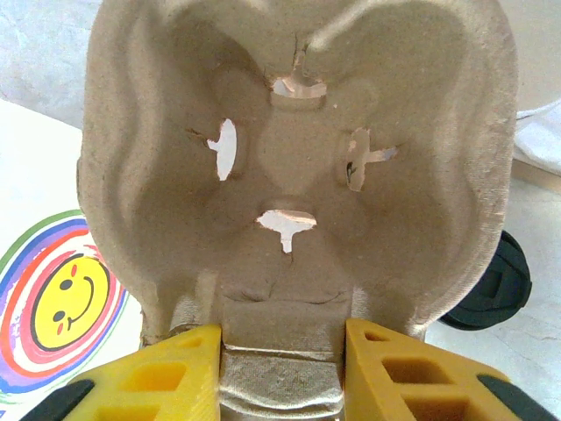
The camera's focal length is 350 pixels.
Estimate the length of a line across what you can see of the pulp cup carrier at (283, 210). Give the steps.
Real span ≈ 10.0 cm
Edge pixels: (82, 210), (504, 210)
Apparent span = 504 - 82 = 422 px
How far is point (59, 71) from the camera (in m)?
0.47
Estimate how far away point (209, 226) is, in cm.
11.0
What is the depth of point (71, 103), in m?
0.46
